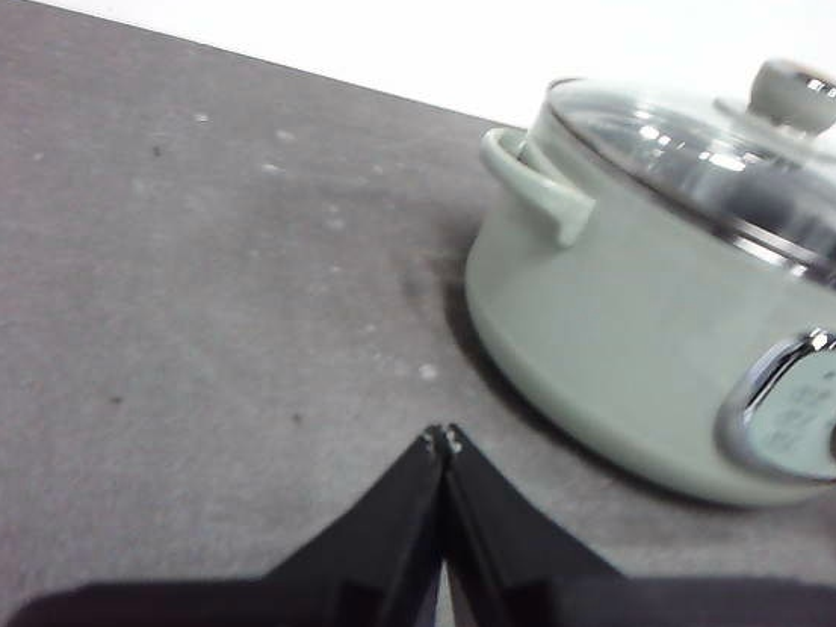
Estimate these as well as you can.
Is the knob located at <791, 95> on the gripper's right or left side? Answer: right
In a straight line, how far is the pot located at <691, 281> from the fingertips, in metres? Digits only. Answer: 0.18
How much more must the gripper move forward for its fingers to be level with the knob located at <791, 95>, in metres? Digits only. Answer: 0.23
